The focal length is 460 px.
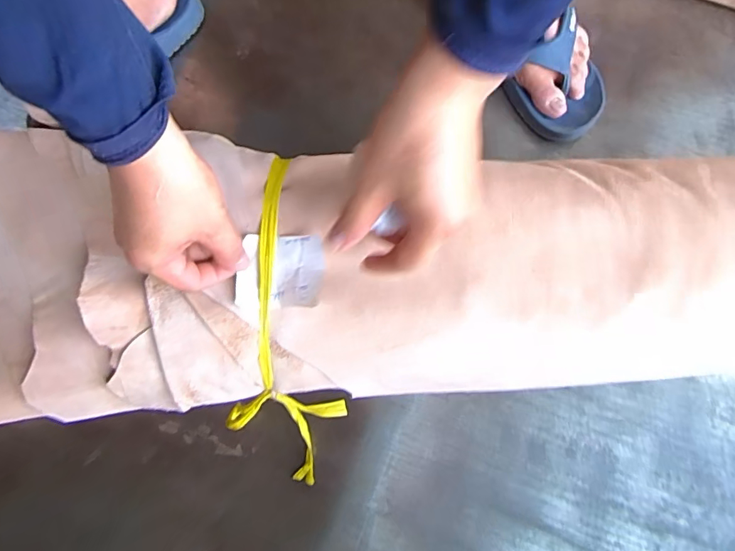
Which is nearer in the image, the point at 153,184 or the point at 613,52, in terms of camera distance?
the point at 153,184

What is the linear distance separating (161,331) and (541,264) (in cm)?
29.5

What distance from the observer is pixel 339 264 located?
0.352m

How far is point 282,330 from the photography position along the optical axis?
1.139 ft

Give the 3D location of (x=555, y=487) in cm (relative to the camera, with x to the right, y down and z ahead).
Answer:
(17.8, 20.1, 43.9)

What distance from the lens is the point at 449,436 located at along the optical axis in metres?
0.446

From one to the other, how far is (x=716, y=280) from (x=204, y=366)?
0.400 metres

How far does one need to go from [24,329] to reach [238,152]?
0.232m

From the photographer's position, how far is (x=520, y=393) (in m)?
0.459

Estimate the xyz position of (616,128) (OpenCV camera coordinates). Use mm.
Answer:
(287, -169, 539)

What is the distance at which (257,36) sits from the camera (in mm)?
560

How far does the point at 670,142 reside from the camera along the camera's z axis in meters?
0.530

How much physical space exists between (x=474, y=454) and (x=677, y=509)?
0.193 m

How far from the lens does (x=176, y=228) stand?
0.284 m

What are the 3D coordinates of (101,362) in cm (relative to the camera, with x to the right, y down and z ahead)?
(-20.8, 6.8, 35.6)

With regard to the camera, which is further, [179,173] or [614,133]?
[614,133]

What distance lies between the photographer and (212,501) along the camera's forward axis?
42.7cm

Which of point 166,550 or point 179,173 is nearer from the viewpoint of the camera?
point 179,173

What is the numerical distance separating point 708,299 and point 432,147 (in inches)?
10.38

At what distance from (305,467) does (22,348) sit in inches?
10.36

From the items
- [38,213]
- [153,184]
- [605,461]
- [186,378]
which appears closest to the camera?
[153,184]

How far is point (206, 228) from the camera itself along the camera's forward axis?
29.6 centimetres

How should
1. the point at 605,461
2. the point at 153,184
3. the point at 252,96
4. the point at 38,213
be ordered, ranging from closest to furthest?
the point at 153,184, the point at 38,213, the point at 605,461, the point at 252,96
